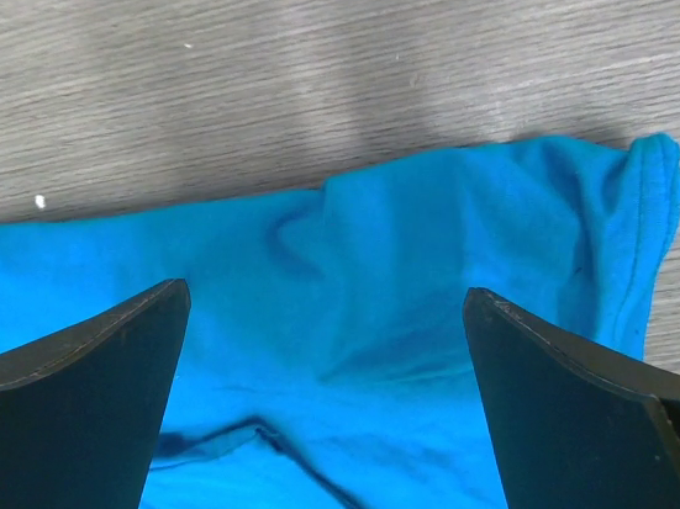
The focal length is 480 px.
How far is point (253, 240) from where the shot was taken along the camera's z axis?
0.551 feet

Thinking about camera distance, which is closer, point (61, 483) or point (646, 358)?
point (61, 483)

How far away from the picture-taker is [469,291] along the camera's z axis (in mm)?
151

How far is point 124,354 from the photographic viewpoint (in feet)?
0.347

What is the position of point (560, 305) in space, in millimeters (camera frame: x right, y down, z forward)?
(74, 17, 163)

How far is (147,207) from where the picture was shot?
6.94 inches

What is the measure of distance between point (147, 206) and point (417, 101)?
104mm

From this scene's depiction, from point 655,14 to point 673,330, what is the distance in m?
0.111

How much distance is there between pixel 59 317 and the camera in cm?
18.7

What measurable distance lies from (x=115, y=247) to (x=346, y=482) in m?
0.125

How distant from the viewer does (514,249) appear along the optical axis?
160 millimetres

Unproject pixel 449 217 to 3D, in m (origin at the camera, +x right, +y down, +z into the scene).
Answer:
(0.036, -0.012, 0.158)

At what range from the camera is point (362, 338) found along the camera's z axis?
167mm

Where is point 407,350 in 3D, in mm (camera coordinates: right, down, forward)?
(23, 33, 168)

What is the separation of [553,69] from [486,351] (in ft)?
0.311

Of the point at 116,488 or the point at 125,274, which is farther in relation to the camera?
the point at 125,274

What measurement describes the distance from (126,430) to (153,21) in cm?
12.8

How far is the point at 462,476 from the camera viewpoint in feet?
0.611

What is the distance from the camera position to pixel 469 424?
0.177 meters

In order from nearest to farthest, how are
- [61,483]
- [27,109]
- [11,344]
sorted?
[61,483], [27,109], [11,344]

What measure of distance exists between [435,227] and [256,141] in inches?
2.69

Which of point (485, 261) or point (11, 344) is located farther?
point (11, 344)

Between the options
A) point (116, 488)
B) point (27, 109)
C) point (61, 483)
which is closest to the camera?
point (61, 483)
